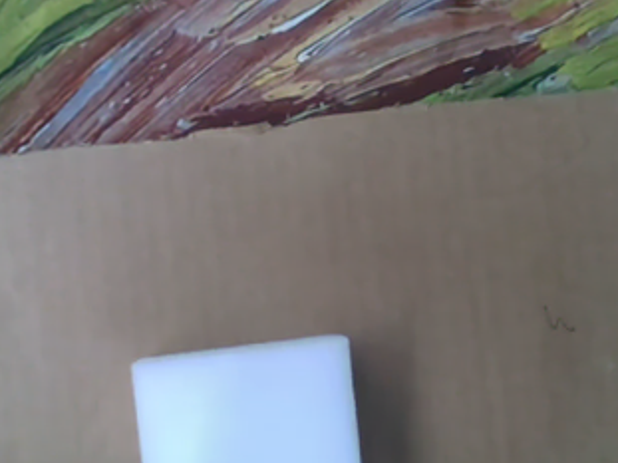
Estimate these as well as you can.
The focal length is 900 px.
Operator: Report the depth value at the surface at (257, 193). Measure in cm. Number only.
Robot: 31.9
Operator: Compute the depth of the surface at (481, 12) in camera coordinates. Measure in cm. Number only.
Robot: 33.3
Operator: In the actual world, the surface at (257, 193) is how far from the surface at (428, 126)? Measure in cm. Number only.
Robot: 6.6
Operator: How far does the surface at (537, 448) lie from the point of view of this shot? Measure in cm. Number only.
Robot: 31.7
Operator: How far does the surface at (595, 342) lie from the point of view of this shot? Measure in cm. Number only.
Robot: 32.2
